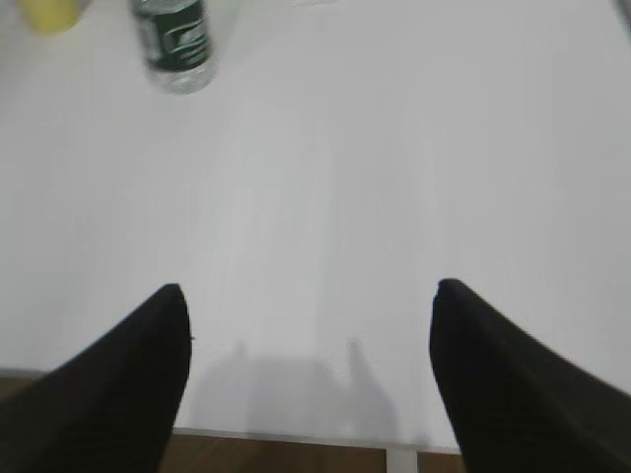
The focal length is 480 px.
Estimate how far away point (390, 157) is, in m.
0.377
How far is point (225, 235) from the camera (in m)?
0.336
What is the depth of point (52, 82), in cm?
42.1
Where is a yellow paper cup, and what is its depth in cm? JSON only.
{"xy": [49, 17], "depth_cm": 44.5}
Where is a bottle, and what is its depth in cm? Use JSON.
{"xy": [175, 41], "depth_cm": 38.3}
